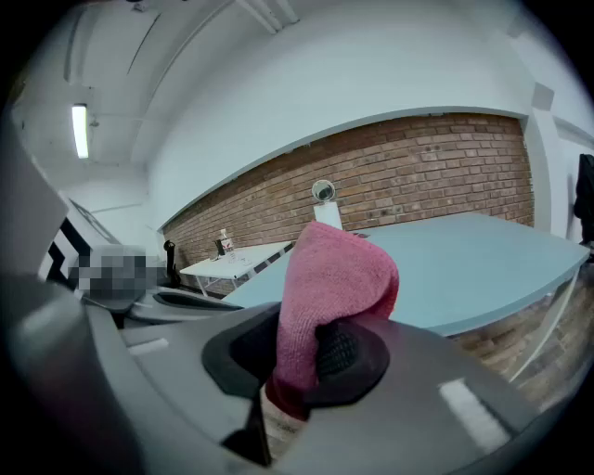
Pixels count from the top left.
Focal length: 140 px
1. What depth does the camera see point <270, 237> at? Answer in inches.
48
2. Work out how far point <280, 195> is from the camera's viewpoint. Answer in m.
1.10
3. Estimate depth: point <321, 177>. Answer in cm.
95
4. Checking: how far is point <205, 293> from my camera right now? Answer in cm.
107
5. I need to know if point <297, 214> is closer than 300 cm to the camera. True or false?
true
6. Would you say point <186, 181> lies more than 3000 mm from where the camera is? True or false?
false
